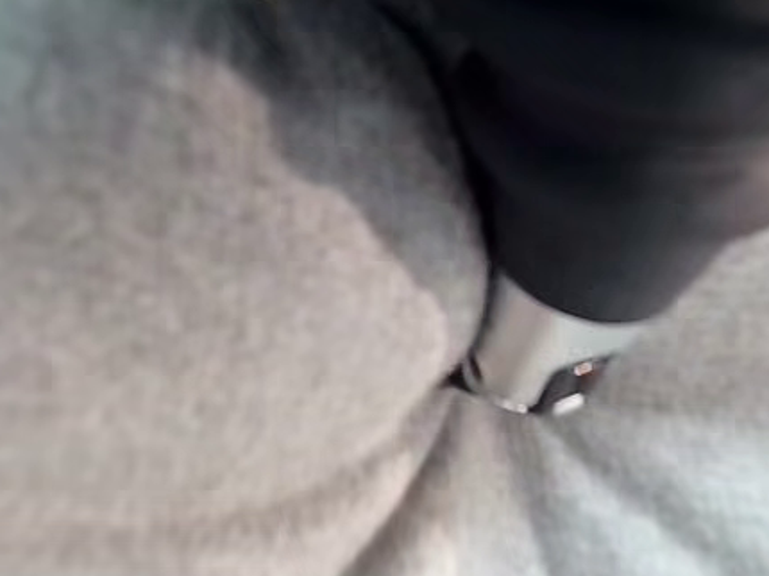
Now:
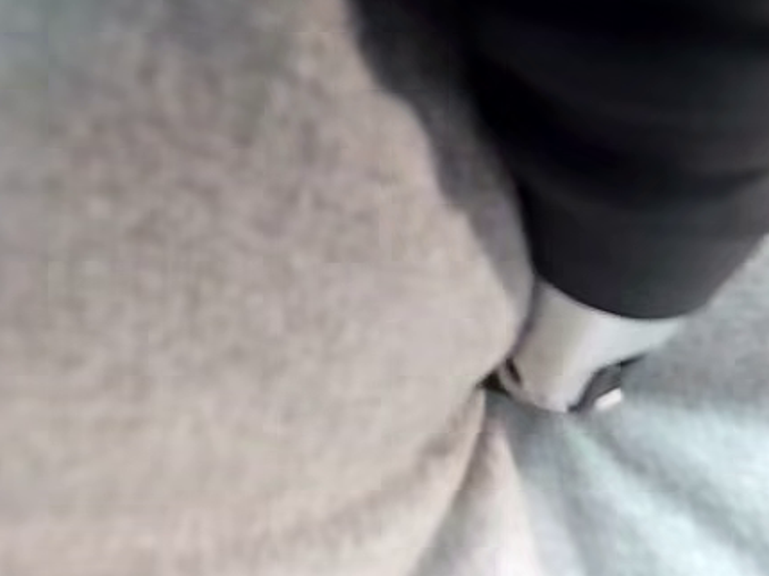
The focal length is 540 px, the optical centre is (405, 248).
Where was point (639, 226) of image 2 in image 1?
on the gripper
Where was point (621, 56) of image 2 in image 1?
on the gripper
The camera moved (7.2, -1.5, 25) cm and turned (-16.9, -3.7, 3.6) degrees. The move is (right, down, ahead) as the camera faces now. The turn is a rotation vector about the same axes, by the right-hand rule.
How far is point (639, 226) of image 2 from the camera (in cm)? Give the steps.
Match in image 1: it moves with the camera, so can't triangulate
Depth ≈ 6.2 cm
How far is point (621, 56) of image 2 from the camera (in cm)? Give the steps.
Match in image 1: it moves with the camera, so can't triangulate
Depth ≈ 4.9 cm
